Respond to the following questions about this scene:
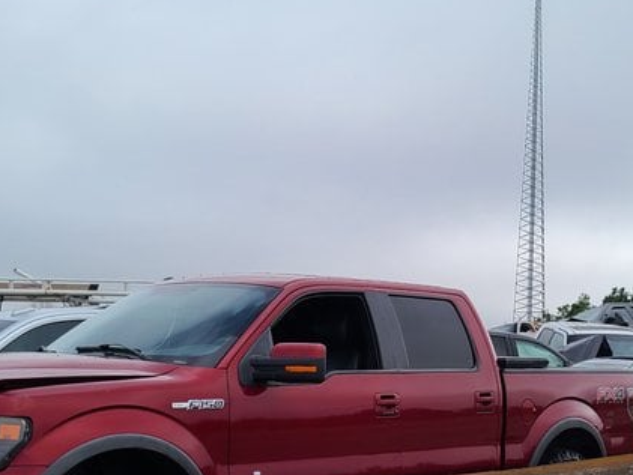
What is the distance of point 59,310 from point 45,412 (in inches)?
228

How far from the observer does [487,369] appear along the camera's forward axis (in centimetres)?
707

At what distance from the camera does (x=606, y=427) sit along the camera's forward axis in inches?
304

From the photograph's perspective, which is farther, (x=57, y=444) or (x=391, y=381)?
(x=391, y=381)

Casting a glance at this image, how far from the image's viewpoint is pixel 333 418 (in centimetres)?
603

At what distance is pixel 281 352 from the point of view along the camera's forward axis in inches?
217

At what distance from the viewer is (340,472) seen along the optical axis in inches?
236

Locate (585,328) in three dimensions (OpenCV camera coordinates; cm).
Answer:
(520, 177, 2099)

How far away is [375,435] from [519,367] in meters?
1.55

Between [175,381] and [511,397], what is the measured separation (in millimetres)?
2601

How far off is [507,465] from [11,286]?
7397 mm

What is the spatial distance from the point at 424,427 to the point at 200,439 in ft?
5.39

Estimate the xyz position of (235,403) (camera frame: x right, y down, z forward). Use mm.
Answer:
(-407, 845, 5597)

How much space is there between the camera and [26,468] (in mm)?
4880

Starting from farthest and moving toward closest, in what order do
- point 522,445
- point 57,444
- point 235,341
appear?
point 522,445 → point 235,341 → point 57,444

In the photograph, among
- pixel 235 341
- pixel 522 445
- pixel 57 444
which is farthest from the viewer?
pixel 522 445

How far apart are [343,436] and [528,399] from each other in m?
1.72

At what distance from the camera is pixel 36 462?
16.1 feet

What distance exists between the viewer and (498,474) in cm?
602

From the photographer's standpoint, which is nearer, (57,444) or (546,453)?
(57,444)

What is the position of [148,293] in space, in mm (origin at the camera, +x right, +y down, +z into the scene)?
(-1050, 362, 7018)

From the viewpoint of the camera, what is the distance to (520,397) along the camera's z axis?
283 inches

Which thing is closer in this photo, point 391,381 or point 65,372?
point 65,372
